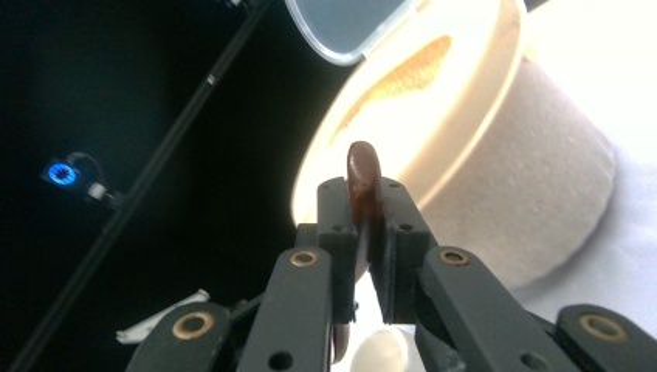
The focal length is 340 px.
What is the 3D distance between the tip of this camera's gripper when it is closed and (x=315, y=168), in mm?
172

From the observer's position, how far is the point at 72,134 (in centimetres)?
102.2

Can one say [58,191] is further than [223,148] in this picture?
No

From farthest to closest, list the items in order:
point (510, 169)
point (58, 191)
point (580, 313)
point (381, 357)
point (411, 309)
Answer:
point (58, 191)
point (381, 357)
point (510, 169)
point (411, 309)
point (580, 313)

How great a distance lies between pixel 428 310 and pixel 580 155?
165 mm

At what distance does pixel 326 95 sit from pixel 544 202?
1.337 metres

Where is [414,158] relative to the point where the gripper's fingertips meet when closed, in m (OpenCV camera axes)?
(0.030, -0.019, 0.039)

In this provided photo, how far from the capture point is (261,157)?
1296mm

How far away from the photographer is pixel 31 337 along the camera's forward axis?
3.089 ft

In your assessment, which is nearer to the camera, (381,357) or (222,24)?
(381,357)

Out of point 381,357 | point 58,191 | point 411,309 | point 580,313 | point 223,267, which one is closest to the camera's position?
point 580,313

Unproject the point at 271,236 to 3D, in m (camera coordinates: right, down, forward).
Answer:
(-0.213, 0.194, 1.285)

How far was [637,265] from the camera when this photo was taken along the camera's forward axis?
0.185 meters

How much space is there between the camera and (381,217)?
8.8 cm

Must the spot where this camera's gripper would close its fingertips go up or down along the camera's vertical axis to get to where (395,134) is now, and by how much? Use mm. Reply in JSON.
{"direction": "up", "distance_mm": 41}

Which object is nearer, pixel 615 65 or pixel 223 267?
pixel 615 65

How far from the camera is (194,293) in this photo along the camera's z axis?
1141 mm

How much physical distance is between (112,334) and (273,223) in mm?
611

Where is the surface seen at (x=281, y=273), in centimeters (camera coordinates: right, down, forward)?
(-0.9, 1.7, 6.7)

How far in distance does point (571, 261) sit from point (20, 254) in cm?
126.8

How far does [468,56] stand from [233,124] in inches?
47.00

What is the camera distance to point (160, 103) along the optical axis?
115.0cm

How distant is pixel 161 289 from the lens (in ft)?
3.602

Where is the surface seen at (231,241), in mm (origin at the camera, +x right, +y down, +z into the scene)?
(-347, 200, 1215)

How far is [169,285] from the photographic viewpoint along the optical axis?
3.640ft

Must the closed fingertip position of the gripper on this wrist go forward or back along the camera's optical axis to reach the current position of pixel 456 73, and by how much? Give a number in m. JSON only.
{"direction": "forward", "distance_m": 0.042}

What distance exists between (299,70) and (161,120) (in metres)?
0.581
